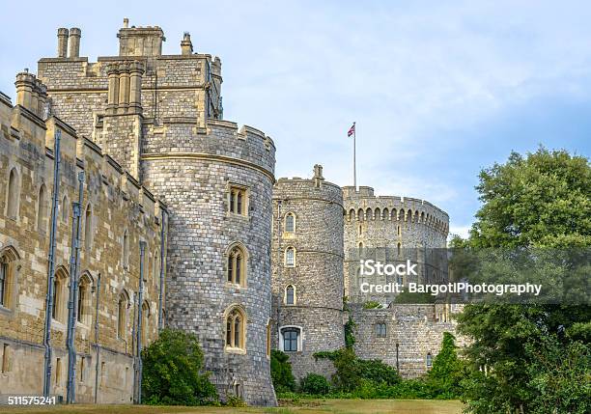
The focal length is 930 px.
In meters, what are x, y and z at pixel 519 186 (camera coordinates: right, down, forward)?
(6.43, -0.58, 26.81)

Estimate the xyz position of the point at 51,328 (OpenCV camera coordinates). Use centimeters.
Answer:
(-609, 304, 2328)

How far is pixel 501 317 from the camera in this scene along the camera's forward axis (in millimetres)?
25641

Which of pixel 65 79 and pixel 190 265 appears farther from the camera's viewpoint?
pixel 65 79

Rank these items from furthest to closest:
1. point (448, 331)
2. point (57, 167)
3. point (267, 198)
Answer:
point (448, 331), point (267, 198), point (57, 167)

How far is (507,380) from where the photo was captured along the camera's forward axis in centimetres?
2566

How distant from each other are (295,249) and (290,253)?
0.43 metres

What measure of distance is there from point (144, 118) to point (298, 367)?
24.5 m

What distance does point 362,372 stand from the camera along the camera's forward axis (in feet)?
189

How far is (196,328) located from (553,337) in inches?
513

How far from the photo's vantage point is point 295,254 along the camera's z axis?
186 feet

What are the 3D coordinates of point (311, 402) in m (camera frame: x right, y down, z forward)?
(0.72, 8.82, 41.97)

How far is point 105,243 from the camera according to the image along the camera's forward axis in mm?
27141

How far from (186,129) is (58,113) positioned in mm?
8336

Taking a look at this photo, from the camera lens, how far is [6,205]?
21.1m

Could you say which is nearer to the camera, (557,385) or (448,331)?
(557,385)

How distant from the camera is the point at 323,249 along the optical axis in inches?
2242

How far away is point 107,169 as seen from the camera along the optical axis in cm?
2772

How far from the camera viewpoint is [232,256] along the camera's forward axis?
1339 inches

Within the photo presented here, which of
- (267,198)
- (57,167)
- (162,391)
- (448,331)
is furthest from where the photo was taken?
(448,331)

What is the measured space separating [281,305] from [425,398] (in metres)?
10.3

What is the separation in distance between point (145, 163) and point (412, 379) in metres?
31.1
